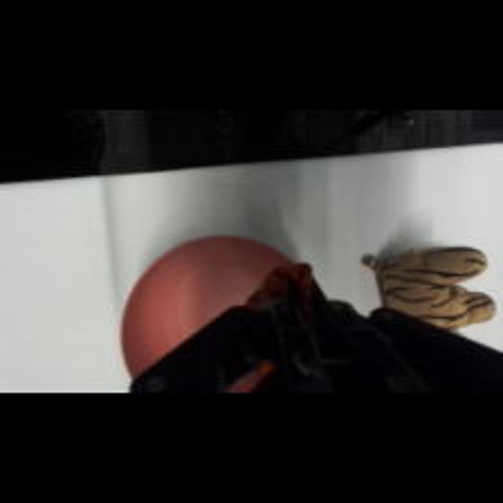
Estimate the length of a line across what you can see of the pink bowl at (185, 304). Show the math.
Actual size: about 14.1 cm
Edge pixels: (121, 334), (258, 243)
Apparent size = sqrt((258 - 121)^2 + (334 - 243)^2) = 164 px
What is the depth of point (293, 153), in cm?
101.1
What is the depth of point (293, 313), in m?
0.11
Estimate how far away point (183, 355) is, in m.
0.09
